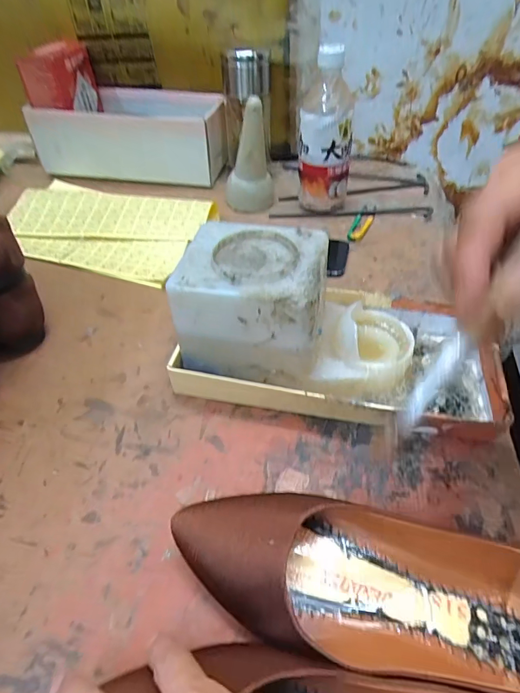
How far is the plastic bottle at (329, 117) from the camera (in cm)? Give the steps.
Edges: (328, 44), (322, 212)
Actual size ~ 21.8 cm
Size in pixels = sqrt((328 - 322)**2 + (212 - 44)**2) = 168 px
Focal length ~ 410 px
Distance from the camera = focal length * actual size / size in pixels = 410 * 21.8 / 168 = 53.2 cm
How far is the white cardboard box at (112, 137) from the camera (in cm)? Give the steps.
Edges: (26, 126), (226, 142)
Actual size ~ 31.0 cm
Size in pixels = sqrt((226 - 26)**2 + (142 - 126)**2) = 201 px
Distance from the camera = focal length * actual size / size in pixels = 410 * 31.0 / 201 = 63.2 cm
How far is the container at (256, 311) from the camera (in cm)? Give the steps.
Edges: (165, 293), (325, 293)
Actual size ~ 14.1 cm
Size in pixels = 325 - 165 = 160 px
Distance from the camera = focal length * actual size / size in pixels = 410 * 14.1 / 160 = 36.1 cm
